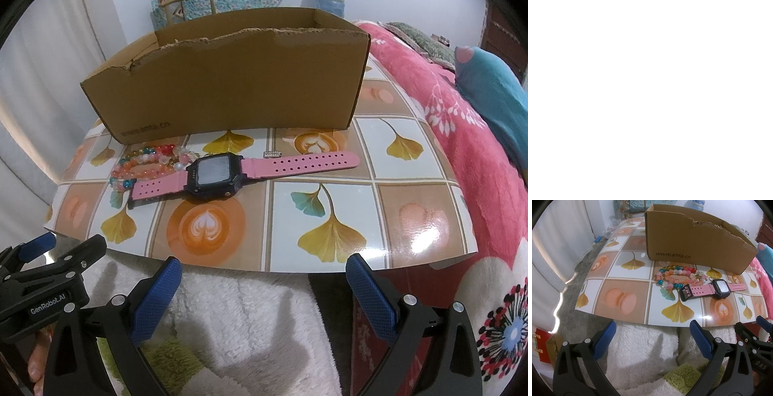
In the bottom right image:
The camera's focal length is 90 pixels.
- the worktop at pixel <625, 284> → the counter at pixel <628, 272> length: 0.03m
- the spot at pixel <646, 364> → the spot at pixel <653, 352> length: 0.03m
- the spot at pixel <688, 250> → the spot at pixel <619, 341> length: 0.22m
